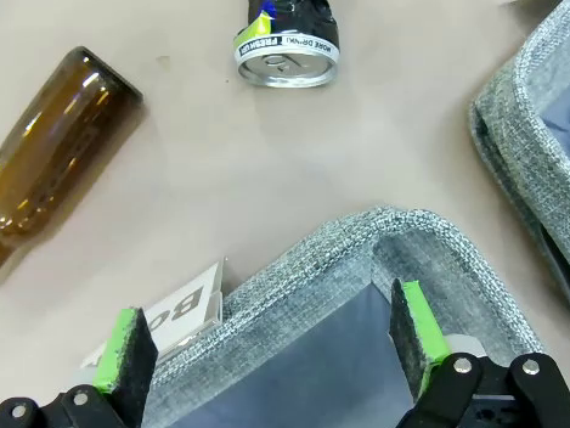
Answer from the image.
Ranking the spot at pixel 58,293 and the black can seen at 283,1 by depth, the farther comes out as the spot at pixel 58,293.
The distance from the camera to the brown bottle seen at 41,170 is 217 millimetres.
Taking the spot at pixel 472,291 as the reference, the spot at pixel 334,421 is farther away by 65 millimetres.
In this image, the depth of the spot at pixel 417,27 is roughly 248 millimetres.
